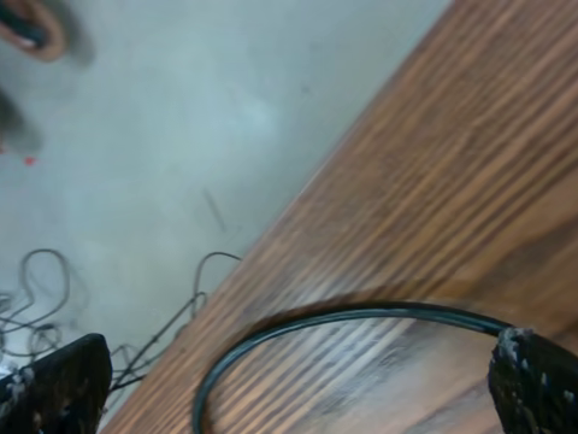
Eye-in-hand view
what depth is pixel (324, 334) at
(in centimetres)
I'd say 12.4 centimetres.

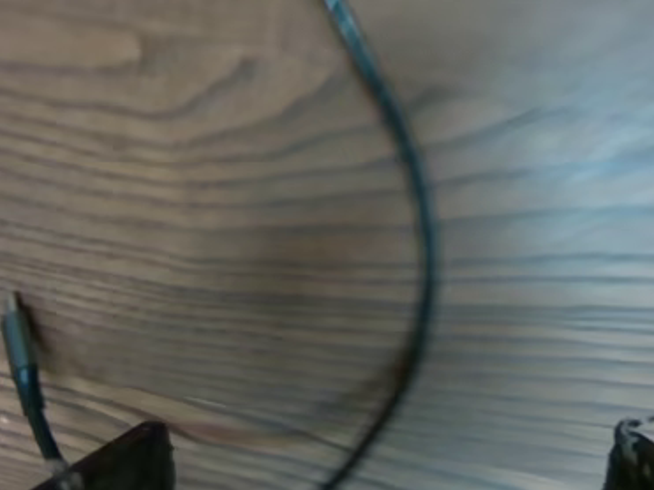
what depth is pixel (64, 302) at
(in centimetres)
I'd say 21.7 centimetres.

